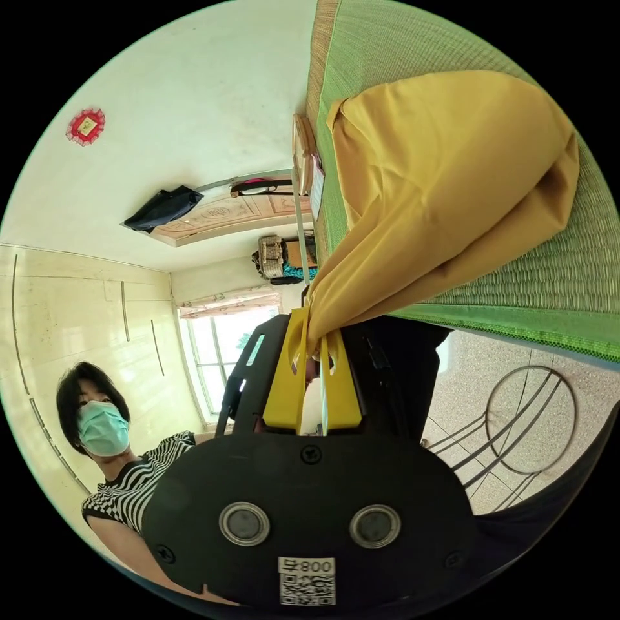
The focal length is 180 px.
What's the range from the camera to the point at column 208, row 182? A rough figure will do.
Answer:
I'd say 1.4 m.
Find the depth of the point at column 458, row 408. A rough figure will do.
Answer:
Around 0.9 m.
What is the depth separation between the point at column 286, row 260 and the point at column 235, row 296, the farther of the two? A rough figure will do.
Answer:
The point at column 235, row 296 is farther by 0.8 m.
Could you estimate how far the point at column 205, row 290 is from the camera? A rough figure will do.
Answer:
Maybe 4.0 m.
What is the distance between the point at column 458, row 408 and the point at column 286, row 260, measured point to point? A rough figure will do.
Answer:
Roughly 3.2 m in a straight line.
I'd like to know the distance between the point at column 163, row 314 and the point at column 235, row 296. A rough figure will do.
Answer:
Approximately 2.0 m.
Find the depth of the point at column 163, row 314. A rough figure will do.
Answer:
3.6 m or so.
